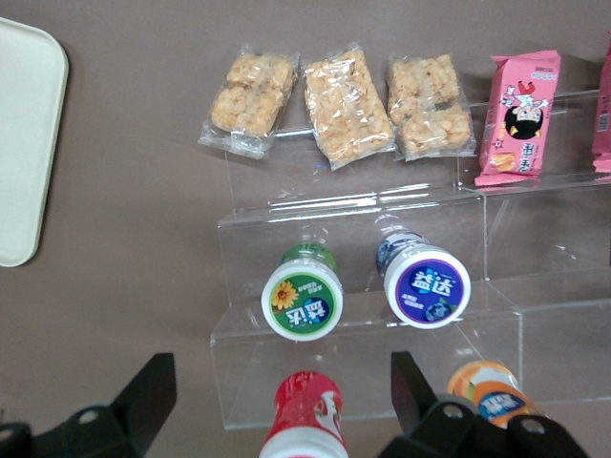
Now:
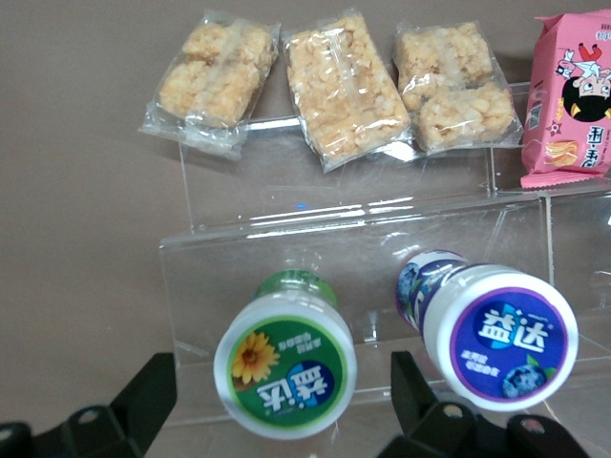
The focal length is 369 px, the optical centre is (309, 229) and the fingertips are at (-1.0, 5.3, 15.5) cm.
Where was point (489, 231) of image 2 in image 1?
[445, 217]
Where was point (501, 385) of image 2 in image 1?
[424, 313]
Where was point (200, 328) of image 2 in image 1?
[244, 281]
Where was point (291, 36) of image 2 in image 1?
[307, 66]
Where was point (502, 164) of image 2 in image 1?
[469, 163]
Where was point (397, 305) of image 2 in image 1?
[376, 267]
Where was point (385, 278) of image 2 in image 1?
[370, 249]
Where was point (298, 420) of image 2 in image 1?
[308, 330]
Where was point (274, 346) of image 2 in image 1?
[296, 289]
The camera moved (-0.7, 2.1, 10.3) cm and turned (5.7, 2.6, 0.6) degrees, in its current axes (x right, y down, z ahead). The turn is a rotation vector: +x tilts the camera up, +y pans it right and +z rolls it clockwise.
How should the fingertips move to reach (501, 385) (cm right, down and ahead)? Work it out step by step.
In image 1: (424, 313)
Lens distortion: small
With the camera's turn undone = (424, 313) rotated by (-5.7, -2.6, -0.6) degrees = (410, 350)
Parallax in x = 410 - 501 = -91 px
Pixels from centre = 410 - 309 = 101 px
Depth = (focal length * move right - pixels from centre * move ahead) / parallax = (369 * (-0.7) - 101 * 10.3) / (-91) = (-258.3 - 1040.3) / (-91) = -1298.6 / (-91) = 14.3 cm
Right of the camera = (x - centre x) * depth / focal length = (501 - 309) * 14.3 / 369 = 7.4 cm
Down from the camera = (y - centre y) * depth / focal length = (385 - 229) * 14.3 / 369 = 6.0 cm
Offset = (right, down, depth) - fingertips = (7.4, 6.0, 14.3) - (-1.0, 5.3, 15.5) = (8.4, 0.7, -1.2) cm
Is that point where the fingertips would close? no
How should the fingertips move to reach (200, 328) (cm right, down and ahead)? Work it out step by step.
In image 1: (244, 281)
Lens distortion: small
With the camera's turn undone = (244, 281) rotated by (-5.7, -2.6, -0.6) degrees = (226, 321)
Parallax in x = 226 - 200 = 26 px
Pixels from centre = 226 - 309 = -83 px
Depth = (focal length * move right - pixels from centre * move ahead) / parallax = (369 * (-0.7) - (-83) * 10.3) / 26 = (-258.3 - (-854.9)) / 26 = 596.6 / 26 = 22.9 cm
Right of the camera = (x - centre x) * depth / focal length = (200 - 309) * 22.9 / 369 = -6.8 cm
Down from the camera = (y - centre y) * depth / focal length = (328 - 229) * 22.9 / 369 = 6.1 cm
Offset = (right, down, depth) - fingertips = (-6.8, 6.1, 22.9) - (-1.0, 5.3, 15.5) = (-5.8, 0.8, 7.4) cm
Is that point where the fingertips would close? no
